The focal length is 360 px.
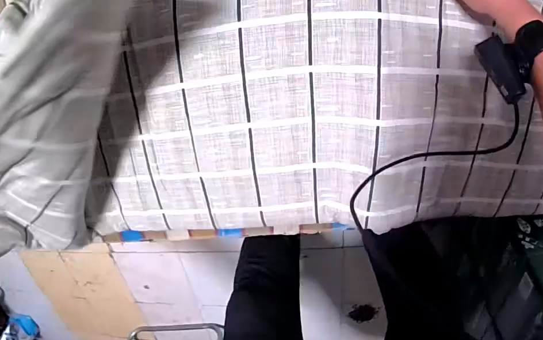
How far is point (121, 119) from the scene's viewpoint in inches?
22.30

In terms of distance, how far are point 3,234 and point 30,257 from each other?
125.9 cm

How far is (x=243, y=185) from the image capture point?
1.969 ft

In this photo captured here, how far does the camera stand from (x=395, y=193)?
55.8 centimetres

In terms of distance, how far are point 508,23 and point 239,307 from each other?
61.4 cm

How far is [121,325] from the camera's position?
1.623 metres

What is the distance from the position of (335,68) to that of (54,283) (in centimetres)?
177.9

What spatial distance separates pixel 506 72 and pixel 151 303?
1626 mm

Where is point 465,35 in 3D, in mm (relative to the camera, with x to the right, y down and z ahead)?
(289, -211, 452)

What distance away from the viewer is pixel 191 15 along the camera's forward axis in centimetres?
47.5

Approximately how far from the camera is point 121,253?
1.352 meters

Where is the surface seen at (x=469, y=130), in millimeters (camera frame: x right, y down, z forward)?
(326, -72, 519)

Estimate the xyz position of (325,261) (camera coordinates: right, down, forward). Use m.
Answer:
(0.199, 0.330, 1.251)

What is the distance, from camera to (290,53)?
1.614ft

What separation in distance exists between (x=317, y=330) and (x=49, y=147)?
1.433 meters

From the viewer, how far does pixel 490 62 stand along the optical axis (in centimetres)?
30.7

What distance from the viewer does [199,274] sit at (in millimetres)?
1378
